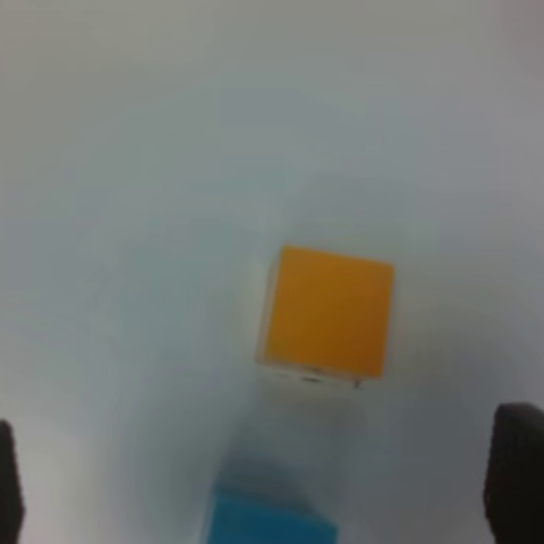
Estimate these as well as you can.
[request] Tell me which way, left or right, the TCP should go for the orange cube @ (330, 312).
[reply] right
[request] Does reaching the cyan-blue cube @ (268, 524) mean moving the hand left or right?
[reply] right
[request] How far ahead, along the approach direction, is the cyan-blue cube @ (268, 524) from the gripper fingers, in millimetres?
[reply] 73 mm
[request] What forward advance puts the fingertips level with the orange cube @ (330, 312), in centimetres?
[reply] 11.1 cm
